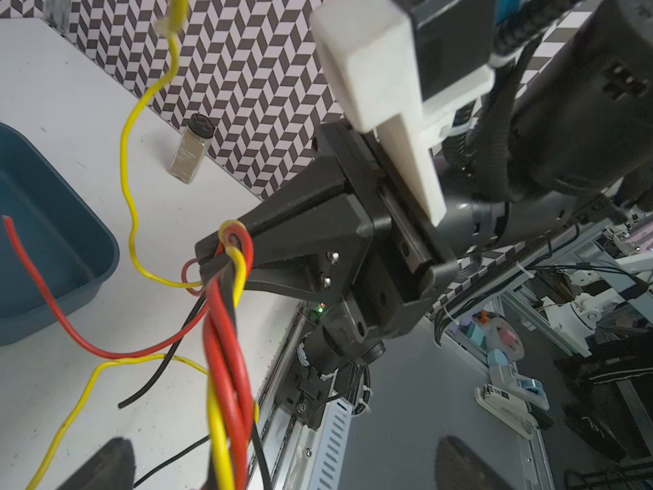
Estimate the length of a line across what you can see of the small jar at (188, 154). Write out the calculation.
Physical size ≈ 11.5 cm
Endpoints: (178, 178), (205, 116)
Size in pixels = √((205 − 178)² + (178 − 116)²) = 68 px
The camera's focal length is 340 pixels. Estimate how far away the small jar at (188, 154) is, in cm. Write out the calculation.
Distance = focal length × physical size / size in pixels = 340 × 11.5 / 68 = 57.5 cm
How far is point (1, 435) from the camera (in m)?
0.310
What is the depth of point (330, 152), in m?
0.171
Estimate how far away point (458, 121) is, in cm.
13.7
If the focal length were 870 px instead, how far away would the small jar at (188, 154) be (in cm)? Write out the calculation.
Distance = focal length × physical size / size in pixels = 870 × 11.5 / 68 = 147.1 cm
